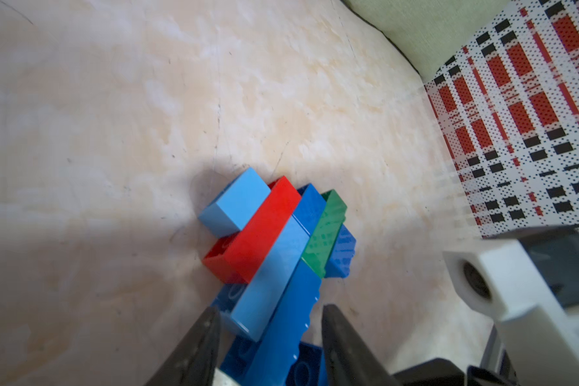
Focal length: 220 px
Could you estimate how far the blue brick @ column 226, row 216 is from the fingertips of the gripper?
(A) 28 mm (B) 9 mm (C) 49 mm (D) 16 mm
(C)

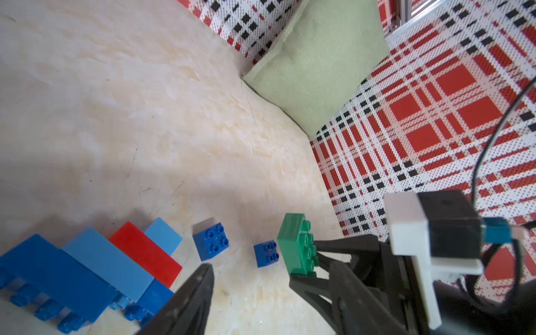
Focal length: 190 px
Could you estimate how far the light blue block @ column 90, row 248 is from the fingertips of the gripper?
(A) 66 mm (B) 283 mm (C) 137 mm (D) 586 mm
(C)

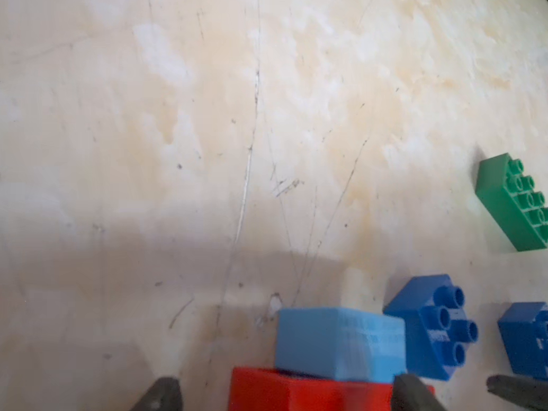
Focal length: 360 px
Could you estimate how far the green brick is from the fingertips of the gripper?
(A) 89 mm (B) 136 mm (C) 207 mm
(C)

